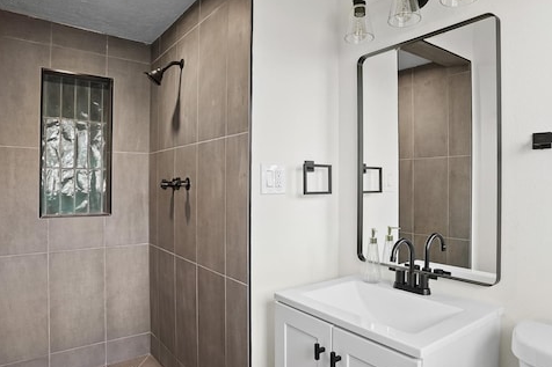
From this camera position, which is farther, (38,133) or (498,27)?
(38,133)

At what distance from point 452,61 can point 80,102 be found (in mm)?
2271

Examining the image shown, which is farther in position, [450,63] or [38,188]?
[38,188]

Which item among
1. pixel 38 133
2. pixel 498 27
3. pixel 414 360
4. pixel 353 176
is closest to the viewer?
pixel 414 360

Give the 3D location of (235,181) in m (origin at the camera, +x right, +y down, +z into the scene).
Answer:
(-0.17, -0.01, 1.74)

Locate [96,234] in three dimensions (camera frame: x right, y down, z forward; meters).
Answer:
(-1.17, 0.33, 2.68)

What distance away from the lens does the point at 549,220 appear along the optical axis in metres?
1.20

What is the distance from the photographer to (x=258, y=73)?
1.66m

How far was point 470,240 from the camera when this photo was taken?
1.41 m

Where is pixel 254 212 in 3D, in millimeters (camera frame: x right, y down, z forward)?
(-88, 119, 1666)

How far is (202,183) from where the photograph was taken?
6.81 feet

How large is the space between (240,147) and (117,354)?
74.8 inches

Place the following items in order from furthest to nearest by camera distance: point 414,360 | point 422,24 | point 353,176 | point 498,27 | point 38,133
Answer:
point 38,133 → point 353,176 → point 422,24 → point 498,27 → point 414,360

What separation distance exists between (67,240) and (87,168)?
472 mm

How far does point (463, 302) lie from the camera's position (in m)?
1.38

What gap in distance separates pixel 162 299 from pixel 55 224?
814 mm

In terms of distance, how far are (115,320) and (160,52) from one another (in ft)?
5.96

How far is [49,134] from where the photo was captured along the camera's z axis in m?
2.55

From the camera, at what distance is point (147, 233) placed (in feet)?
9.37

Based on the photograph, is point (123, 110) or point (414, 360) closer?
point (414, 360)

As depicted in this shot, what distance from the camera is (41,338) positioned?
99.2 inches

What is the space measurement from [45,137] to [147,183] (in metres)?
0.68

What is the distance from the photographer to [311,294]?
1.58m
